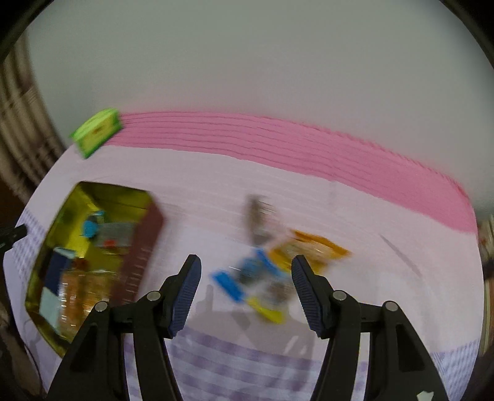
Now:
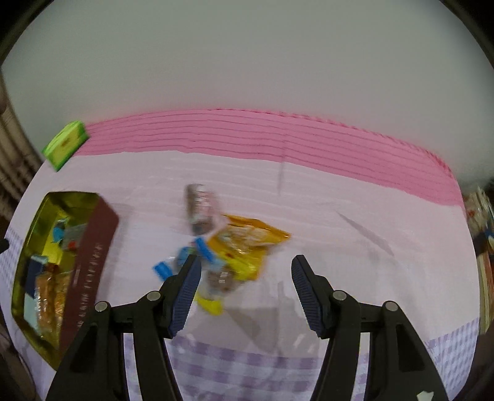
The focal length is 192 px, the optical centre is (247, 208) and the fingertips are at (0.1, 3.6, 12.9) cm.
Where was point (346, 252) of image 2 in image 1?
[385, 271]
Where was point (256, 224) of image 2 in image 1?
[321, 241]
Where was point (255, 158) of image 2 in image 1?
[307, 173]
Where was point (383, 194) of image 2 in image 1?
[414, 219]
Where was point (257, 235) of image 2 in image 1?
[320, 251]
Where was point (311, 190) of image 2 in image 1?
[357, 210]
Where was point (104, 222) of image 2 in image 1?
[152, 222]
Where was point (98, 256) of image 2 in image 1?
[144, 259]
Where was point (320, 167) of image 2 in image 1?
[363, 188]
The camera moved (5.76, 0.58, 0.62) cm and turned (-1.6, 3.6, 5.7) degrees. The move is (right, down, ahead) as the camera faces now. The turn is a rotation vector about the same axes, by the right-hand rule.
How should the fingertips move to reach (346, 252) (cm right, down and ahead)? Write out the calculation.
Match in image 1: (385, 271)
Lens distortion: too large to triangulate
Depth ≈ 20.1 cm
Right of the camera ≈ 11.8 cm
Down from the camera ≈ 5.1 cm
From the fingertips = (right, down, depth) - fingertips = (11.8, 5.1, 20.1) - (0.1, 3.6, 12.9) = (11.7, 1.5, 7.2) cm
Between the fingers? no
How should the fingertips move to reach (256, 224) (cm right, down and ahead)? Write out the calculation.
Match in image 1: (321, 241)
Lens distortion: too large to triangulate
Depth ≈ 18.5 cm
Right of the camera = (x - centre x) × depth / focal length = (256 - 247) × 18.5 / 192 = 0.9 cm
Down from the camera = (y - centre y) × depth / focal length = (224 - 208) × 18.5 / 192 = 1.5 cm
From the fingertips = (right, down, depth) - fingertips = (0.9, 1.5, 18.5) - (0.1, 3.6, 12.9) = (0.8, -2.1, 5.6) cm
Between the fingers? no
